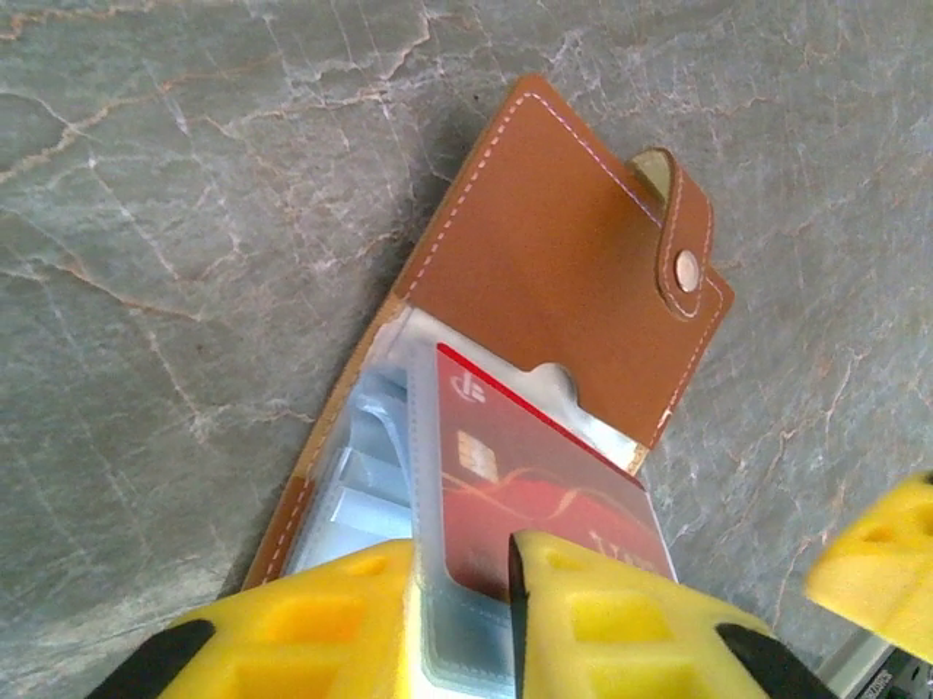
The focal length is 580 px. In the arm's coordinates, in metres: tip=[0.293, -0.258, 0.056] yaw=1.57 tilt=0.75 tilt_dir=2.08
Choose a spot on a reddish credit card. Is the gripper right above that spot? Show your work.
Reddish credit card: at (516, 472)
Spot straight below the gripper: (466, 562)
Error right in the image: about 0.024 m
Error up in the image: about 0.007 m
Image right, in the arm's axes = (cos(yaw), sin(yaw)) = (cos(1.57), sin(1.57)) = (0.001, 1.000)
Image up, in the arm's axes = (-sin(yaw), cos(yaw)) = (-1.000, 0.001)
Move = error right * image right + error up * image up = 0.024 * (0.001, 1.000) + 0.007 * (-1.000, 0.001) = (-0.007, 0.024) m
New position = tip + move = (0.293, -0.258) + (-0.007, 0.024) = (0.286, -0.234) m
Length of the move = sqrt((-0.007)^2 + 0.024^2) = 0.025 m
Lined up (within 0.02 m)? 0.025 >= 0.02, so no
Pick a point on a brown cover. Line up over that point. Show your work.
Brown cover: at (551, 243)
Spot straight below the gripper: (466, 562)
Error right in the image: about 0.049 m
Error up in the image: about 0.055 m
Image right, in the arm's axes = (cos(yaw), sin(yaw)) = (cos(1.57), sin(1.57)) = (0.001, 1.000)
Image up, in the arm's axes = (-sin(yaw), cos(yaw)) = (-1.000, 0.001)
Move = error right * image right + error up * image up = 0.049 * (0.001, 1.000) + 0.055 * (-1.000, 0.001) = (-0.055, 0.049) m
New position = tip + move = (0.293, -0.258) + (-0.055, 0.049) = (0.238, -0.209) m
Length of the move = sqrt((-0.055)^2 + 0.049^2) = 0.074 m
Lined up to begin with (within 0.02 m)? 0.074 >= 0.02, so no
